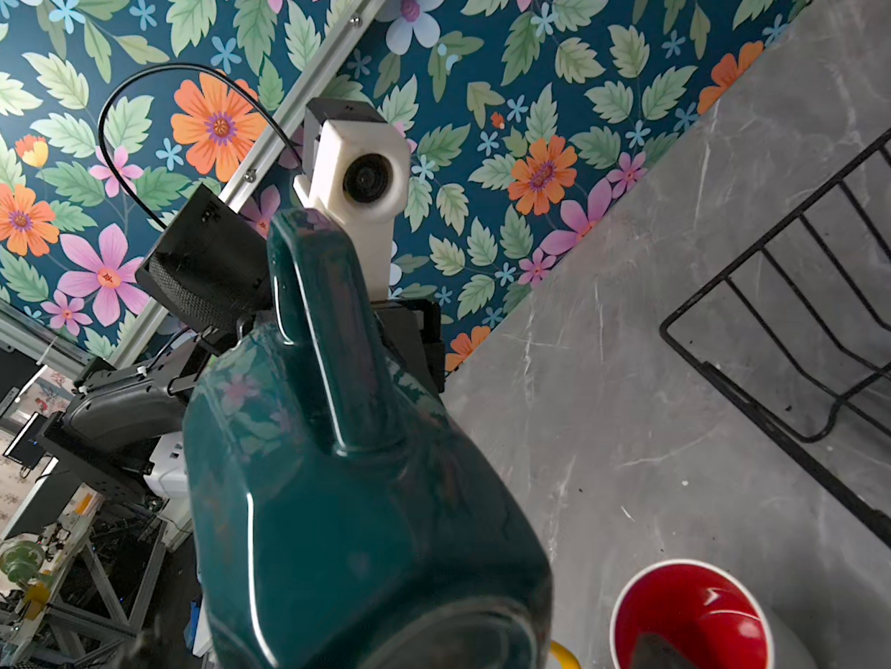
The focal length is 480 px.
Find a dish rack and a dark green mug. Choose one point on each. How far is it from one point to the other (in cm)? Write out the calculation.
Dish rack: pixel (866, 332), depth ≈ 35.0 cm
Dark green mug: pixel (378, 578), depth ≈ 8.5 cm
Gap across the image ≈ 35.1 cm
Depth gap = 35.0 − 8.5 = 26.5 cm
Total distance = √(gap across the image² + depth gap²) = √(35.1² + 26.5²) = 44.0 cm
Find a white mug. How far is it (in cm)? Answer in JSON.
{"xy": [685, 602], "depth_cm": 31.5}
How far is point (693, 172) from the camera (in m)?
0.571
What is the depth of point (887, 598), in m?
0.273
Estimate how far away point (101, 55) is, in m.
0.571
